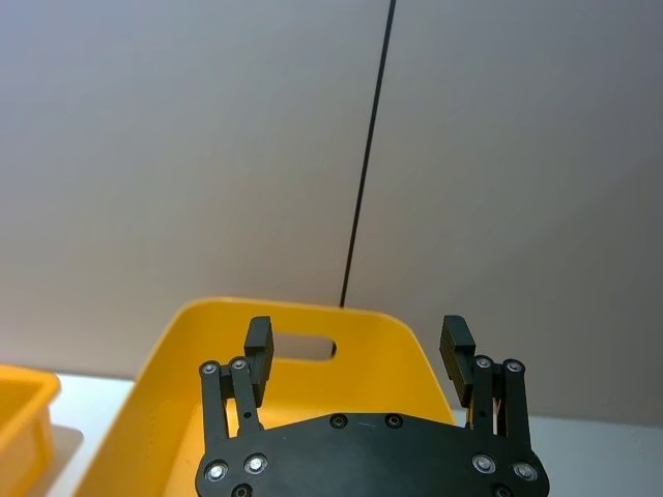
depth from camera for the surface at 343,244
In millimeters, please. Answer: I'd say 367 millimeters.
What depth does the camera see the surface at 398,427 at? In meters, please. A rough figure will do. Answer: The surface at 398,427 sits about 0.12 meters away.
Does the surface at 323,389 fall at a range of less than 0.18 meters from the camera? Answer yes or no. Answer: no
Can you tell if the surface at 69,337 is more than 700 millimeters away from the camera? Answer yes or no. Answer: no
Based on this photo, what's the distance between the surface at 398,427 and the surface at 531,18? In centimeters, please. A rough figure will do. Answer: Estimated: 32 centimeters.
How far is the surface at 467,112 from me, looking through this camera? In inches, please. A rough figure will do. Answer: I'd say 13 inches.
